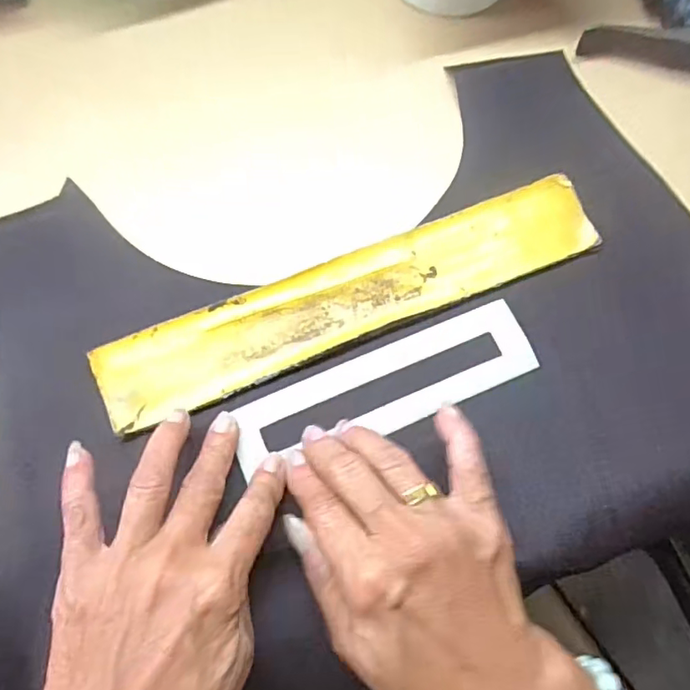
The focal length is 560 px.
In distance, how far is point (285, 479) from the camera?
0.849 feet

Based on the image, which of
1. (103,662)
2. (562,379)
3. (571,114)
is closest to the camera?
(103,662)

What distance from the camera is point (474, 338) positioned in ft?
0.96

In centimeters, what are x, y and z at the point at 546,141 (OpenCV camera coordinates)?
(12.0, -12.1, 33.0)

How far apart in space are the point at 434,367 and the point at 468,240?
7.1cm

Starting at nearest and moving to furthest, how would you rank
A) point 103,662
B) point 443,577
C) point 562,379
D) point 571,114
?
point 103,662, point 443,577, point 562,379, point 571,114

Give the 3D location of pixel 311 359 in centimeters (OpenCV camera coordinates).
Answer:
(-1.7, 0.7, 28.0)

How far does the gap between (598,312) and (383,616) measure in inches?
7.59

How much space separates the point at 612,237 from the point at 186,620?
0.918 ft

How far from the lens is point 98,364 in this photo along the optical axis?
0.888ft

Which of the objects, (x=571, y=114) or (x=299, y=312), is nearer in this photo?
(x=299, y=312)

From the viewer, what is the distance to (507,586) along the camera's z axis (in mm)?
219

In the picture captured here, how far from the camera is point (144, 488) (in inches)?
8.72

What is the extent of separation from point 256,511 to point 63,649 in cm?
8.0

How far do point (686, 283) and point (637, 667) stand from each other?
0.95 m

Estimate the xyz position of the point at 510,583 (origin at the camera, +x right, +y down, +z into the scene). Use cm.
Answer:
(6.5, 9.4, 22.0)

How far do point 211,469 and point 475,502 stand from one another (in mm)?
113

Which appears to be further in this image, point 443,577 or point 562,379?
point 562,379

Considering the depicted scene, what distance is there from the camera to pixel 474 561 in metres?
0.21

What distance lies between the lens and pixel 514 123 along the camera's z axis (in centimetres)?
33.2

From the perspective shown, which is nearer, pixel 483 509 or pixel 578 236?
pixel 483 509

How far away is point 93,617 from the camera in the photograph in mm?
193

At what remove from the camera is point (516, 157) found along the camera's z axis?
0.33m
